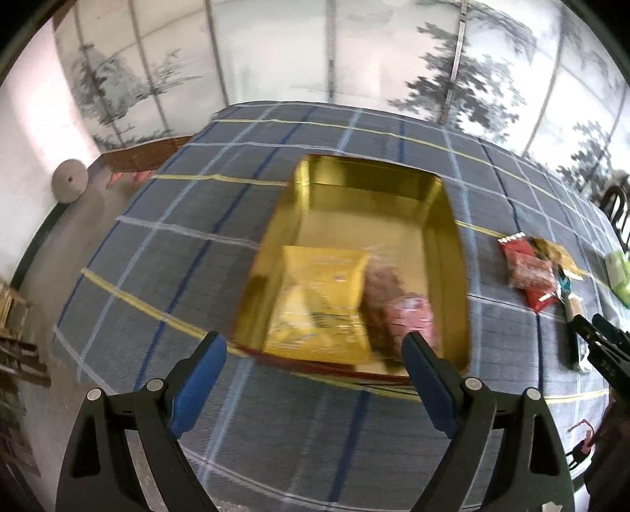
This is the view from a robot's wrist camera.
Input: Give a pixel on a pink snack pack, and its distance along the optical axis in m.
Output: x=410, y=319, 0.165m
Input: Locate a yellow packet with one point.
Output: x=319, y=299
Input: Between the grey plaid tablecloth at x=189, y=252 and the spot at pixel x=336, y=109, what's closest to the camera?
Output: The grey plaid tablecloth at x=189, y=252
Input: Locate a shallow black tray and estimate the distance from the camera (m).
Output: There isn't a shallow black tray in this view.
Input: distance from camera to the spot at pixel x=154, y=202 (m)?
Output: 0.320m
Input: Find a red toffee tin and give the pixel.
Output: This photo doesn't show any red toffee tin.
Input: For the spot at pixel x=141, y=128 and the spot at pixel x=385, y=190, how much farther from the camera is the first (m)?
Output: 0.787m
